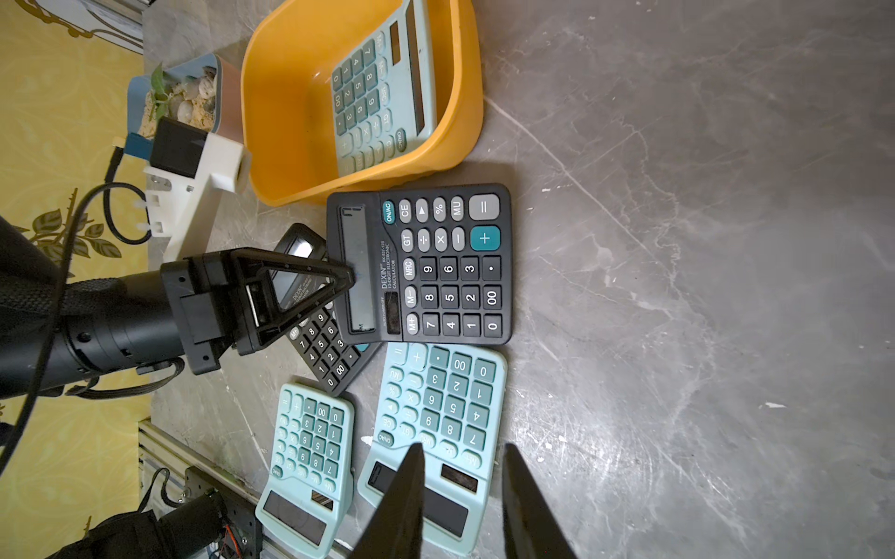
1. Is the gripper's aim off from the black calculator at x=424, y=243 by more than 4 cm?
No
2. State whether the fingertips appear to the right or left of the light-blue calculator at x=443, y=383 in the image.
Right
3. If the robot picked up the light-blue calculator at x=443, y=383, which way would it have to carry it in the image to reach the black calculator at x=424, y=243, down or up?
Up
